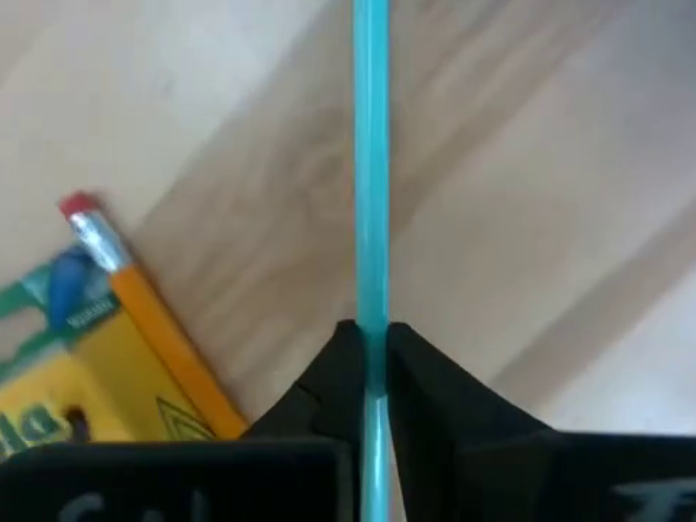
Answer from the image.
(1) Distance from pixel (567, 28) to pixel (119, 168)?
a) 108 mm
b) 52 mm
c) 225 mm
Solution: a
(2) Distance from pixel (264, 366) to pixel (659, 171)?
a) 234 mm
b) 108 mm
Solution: b
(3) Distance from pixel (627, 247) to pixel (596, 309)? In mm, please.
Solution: 17 mm
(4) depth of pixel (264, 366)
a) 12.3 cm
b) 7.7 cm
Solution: a
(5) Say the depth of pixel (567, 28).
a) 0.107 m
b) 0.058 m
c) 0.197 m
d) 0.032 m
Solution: a
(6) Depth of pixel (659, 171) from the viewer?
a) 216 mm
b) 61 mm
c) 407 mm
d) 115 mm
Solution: d
